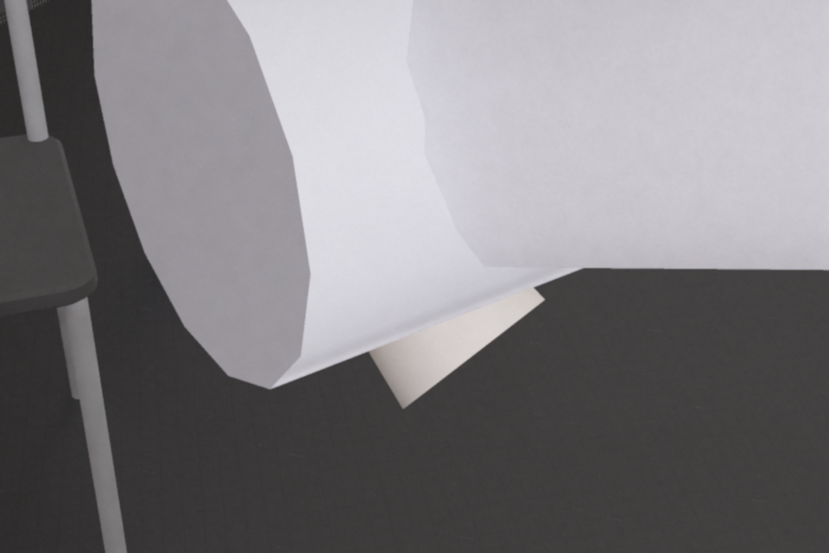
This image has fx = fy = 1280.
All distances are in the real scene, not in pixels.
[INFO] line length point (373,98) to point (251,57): 1.9 centimeters
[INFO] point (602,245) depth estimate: 18.6 centimeters
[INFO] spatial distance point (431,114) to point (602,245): 3.2 centimeters
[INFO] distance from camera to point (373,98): 18.6 centimeters
